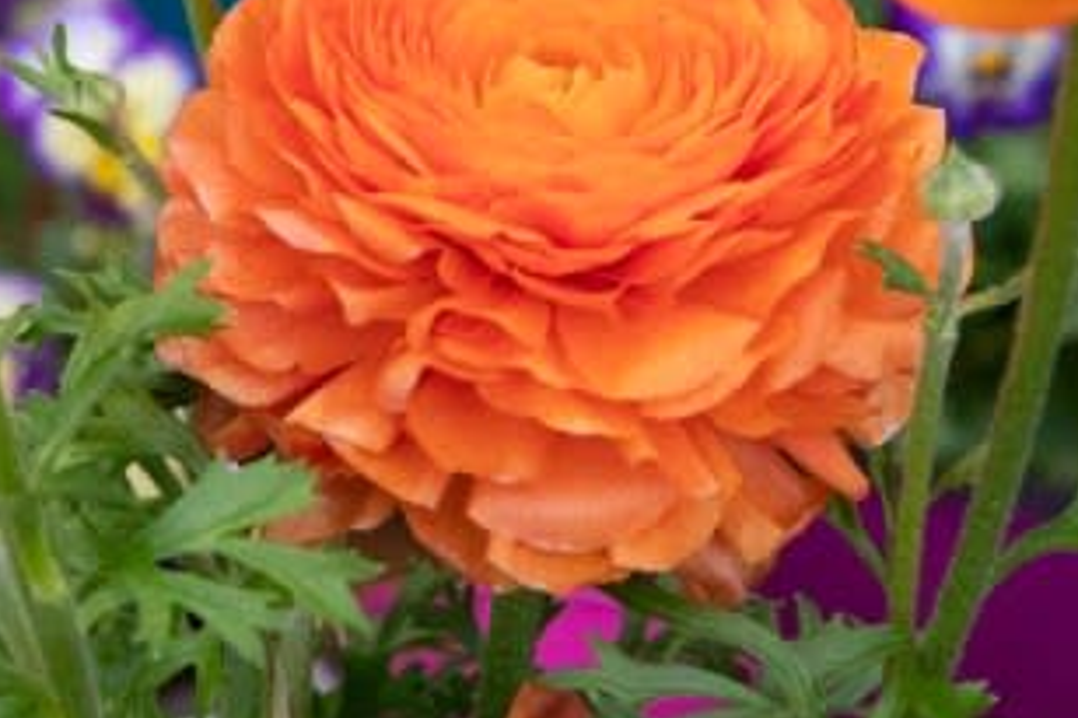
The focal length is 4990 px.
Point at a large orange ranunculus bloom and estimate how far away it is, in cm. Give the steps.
Pixel: (554, 232)
Edges: (169, 148), (918, 316)
Size in pixels = √((918 − 169)² + (316 − 148)²) = 768 px
True size ≈ 8.9 cm
Depth = focal length × true size / size in pixels = 4990 × 8.9 / 768 = 57.8 cm
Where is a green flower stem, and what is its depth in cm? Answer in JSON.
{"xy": [26, 558], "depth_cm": 59.2}
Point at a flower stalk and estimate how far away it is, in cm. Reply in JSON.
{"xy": [1027, 348], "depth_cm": 57.8}
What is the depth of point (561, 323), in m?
0.57
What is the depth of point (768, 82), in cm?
57.5
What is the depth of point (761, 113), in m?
0.57
